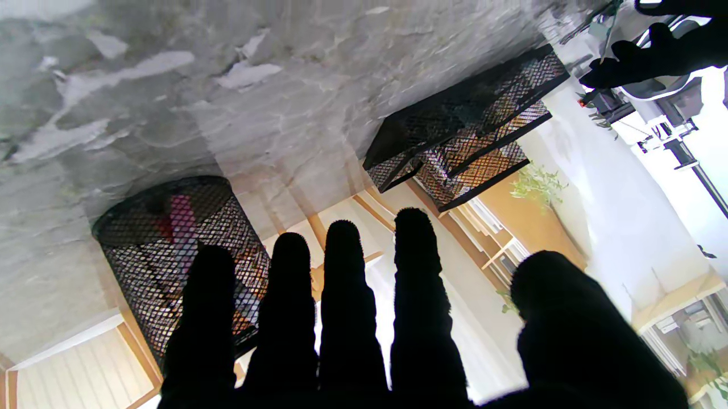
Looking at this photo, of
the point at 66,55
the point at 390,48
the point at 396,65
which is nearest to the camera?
the point at 66,55

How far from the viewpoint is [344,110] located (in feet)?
0.670

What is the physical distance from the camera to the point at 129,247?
0.167 m

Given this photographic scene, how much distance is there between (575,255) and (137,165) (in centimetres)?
72.6

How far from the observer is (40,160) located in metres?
0.106

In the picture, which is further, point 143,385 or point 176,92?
point 143,385

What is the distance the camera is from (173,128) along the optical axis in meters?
0.129

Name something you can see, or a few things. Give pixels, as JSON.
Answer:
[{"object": "black mesh pen cup", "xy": [170, 256]}, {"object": "black mesh desk tray", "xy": [466, 124]}]

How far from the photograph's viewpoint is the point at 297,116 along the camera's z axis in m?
0.177

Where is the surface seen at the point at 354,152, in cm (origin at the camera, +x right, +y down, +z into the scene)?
(-0.2, -5.4, 30.5)

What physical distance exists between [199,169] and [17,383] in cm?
41.0

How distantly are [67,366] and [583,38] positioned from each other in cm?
74.1

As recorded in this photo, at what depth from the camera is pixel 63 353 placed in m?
0.363

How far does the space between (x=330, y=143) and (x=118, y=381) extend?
386mm

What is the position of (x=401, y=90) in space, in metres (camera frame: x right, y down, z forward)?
(0.033, -0.085, 0.226)

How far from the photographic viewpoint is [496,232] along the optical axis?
565 millimetres

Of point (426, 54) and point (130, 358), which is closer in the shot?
point (426, 54)

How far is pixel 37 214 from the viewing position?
0.130 m
